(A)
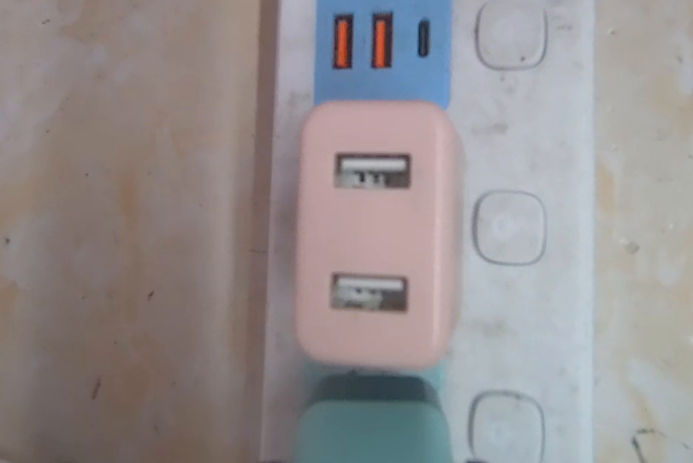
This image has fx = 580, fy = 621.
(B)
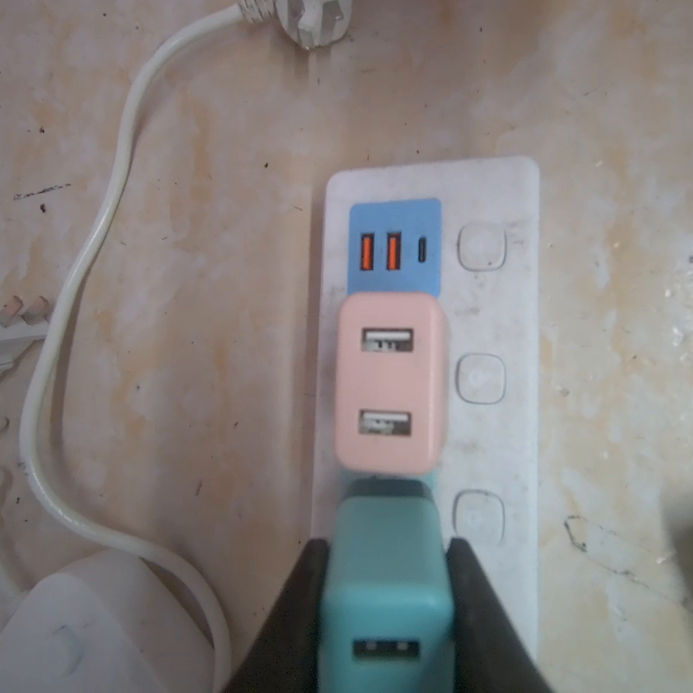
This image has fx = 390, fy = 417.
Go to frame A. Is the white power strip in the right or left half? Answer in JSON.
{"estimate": "right"}
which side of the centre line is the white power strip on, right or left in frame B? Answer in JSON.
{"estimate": "right"}
